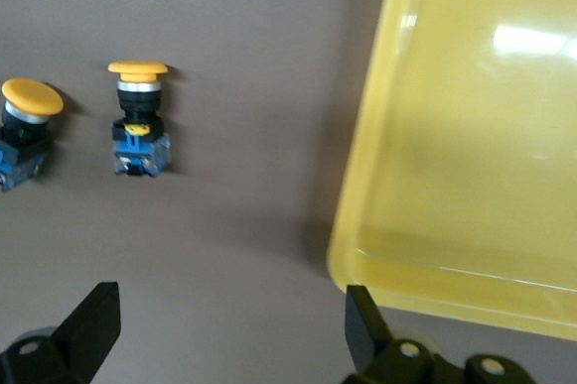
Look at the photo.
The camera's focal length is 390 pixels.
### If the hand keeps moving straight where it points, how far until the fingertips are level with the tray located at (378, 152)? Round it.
approximately 12 cm

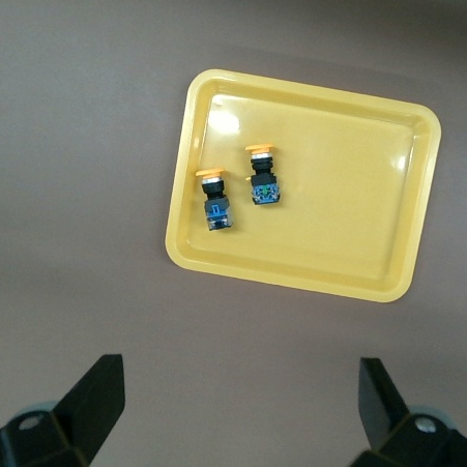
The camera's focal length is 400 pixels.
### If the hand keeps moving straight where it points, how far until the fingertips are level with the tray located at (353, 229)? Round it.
approximately 39 cm

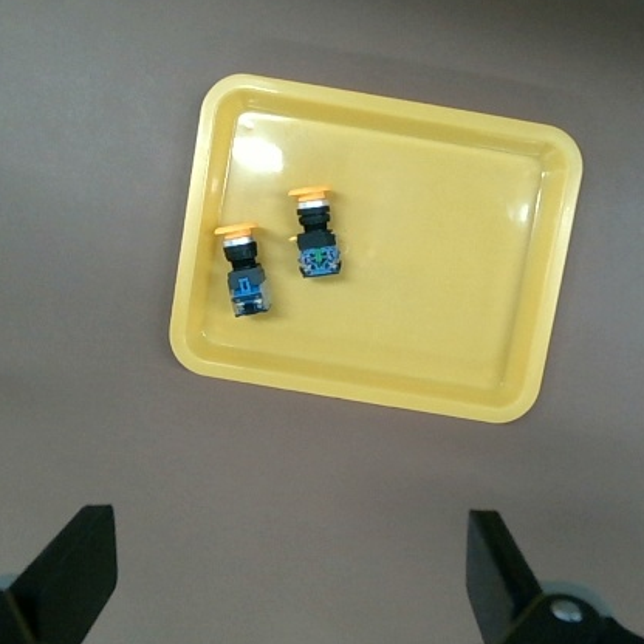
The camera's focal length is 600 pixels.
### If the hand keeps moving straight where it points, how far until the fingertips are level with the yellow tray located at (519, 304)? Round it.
approximately 39 cm

